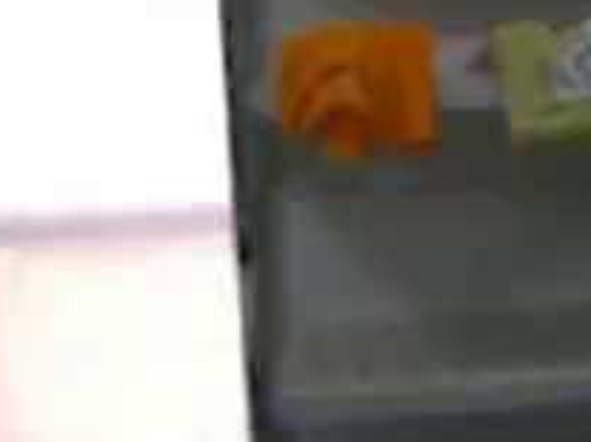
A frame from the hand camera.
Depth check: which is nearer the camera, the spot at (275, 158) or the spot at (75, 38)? the spot at (275, 158)
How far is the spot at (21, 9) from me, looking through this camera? 1.70m
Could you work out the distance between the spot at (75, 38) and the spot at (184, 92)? 0.20m
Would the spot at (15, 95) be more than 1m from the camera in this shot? yes
